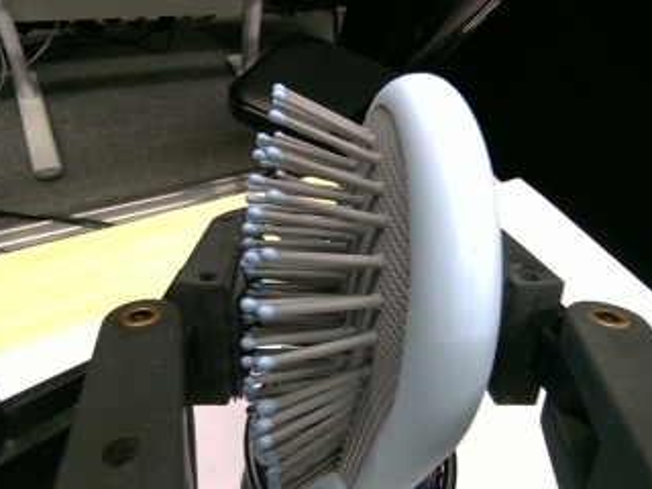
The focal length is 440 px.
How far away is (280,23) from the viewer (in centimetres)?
206.5

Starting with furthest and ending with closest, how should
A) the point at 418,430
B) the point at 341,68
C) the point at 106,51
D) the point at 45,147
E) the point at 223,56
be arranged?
1. the point at 223,56
2. the point at 106,51
3. the point at 45,147
4. the point at 341,68
5. the point at 418,430

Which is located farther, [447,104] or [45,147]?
[45,147]

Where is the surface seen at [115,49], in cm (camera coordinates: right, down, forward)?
(-81.1, -74.8, 167.9)

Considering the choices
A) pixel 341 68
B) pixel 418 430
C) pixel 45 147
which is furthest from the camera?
pixel 45 147

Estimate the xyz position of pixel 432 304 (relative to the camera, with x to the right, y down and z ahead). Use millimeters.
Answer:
(17, 9, 70)

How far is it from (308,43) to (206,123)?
55.9 cm

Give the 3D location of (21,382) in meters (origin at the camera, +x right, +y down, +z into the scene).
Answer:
(-0.183, 0.083, 0.261)

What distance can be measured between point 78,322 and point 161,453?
30.8cm

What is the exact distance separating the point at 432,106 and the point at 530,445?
0.985 ft

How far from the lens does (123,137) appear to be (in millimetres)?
1375

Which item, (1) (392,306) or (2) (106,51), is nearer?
(1) (392,306)

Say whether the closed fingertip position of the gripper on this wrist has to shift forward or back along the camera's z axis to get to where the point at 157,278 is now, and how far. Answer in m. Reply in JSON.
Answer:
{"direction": "forward", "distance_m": 0.238}

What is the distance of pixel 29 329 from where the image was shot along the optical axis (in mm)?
301

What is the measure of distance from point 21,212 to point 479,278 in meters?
1.32

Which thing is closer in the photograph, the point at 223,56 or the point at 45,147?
the point at 45,147

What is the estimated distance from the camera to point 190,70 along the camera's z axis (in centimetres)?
169.2

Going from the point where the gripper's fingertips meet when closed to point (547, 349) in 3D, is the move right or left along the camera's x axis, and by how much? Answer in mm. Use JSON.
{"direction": "right", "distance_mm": 31}

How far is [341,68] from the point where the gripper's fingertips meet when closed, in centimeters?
102.0

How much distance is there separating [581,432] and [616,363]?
0.043 ft

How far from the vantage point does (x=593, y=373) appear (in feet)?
0.20

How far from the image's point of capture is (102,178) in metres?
1.25

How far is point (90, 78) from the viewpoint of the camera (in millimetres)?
1539

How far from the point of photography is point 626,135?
76.6 centimetres

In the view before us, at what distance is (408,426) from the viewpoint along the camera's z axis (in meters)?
0.07

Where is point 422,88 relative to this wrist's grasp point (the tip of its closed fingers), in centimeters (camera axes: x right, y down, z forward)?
(1.0, -3.1, -2.8)

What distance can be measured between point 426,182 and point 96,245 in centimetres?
35.2
